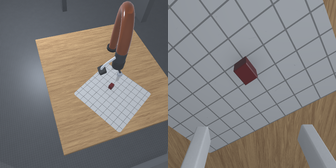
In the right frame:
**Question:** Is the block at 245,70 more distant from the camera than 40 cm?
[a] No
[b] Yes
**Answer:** [a]

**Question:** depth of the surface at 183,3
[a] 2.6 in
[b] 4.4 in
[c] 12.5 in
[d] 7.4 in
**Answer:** [d]

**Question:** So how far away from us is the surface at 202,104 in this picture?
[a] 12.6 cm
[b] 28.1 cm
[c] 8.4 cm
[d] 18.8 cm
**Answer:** [b]

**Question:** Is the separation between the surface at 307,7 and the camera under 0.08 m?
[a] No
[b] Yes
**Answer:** [a]

